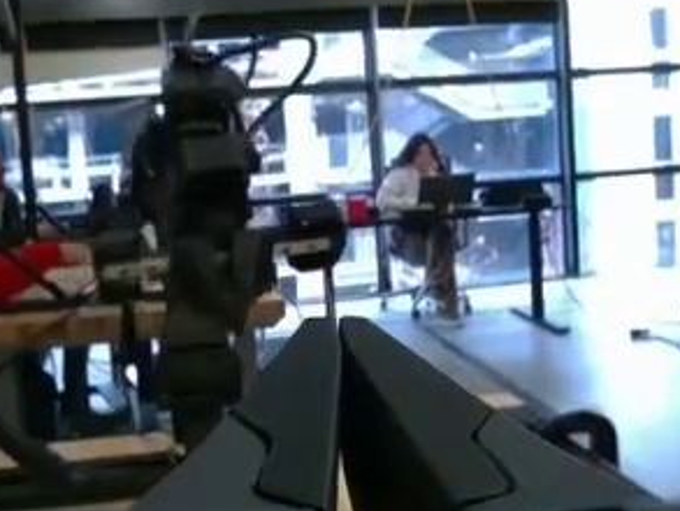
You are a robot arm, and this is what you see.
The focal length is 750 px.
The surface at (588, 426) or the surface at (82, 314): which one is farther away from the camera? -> the surface at (82, 314)
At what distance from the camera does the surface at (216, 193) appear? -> 0.53 metres
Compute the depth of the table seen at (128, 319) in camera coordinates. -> 1.67 metres
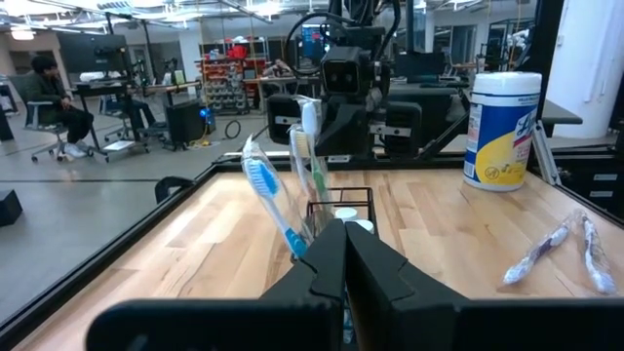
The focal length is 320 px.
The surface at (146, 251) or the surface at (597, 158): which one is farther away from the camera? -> the surface at (597, 158)
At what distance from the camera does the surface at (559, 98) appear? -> 3.15 metres
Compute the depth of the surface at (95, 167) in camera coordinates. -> 3.02 metres
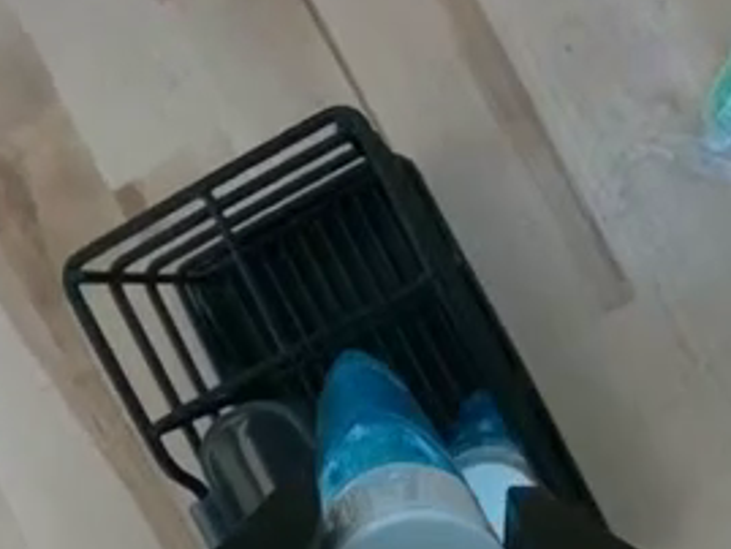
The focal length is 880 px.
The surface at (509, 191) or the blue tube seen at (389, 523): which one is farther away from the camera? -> the surface at (509, 191)
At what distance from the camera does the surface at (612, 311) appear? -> 0.27 metres
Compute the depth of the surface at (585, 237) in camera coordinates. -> 0.27 metres
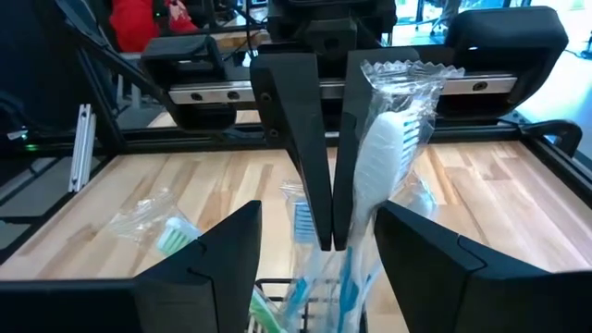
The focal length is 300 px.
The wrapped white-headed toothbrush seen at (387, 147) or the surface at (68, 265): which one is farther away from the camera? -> the surface at (68, 265)
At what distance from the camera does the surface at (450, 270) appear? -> 0.06 metres
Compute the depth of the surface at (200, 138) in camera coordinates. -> 0.56 metres
